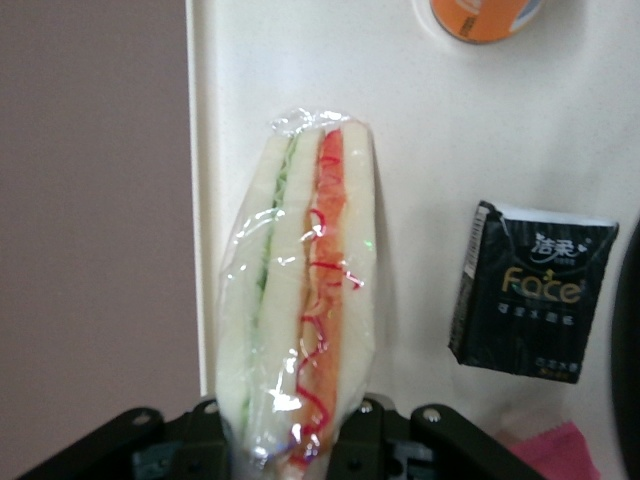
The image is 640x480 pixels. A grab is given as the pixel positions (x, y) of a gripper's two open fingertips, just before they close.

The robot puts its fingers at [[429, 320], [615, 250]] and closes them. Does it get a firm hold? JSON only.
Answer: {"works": true}

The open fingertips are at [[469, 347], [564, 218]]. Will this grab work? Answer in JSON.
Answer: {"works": false, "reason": "too_narrow"}

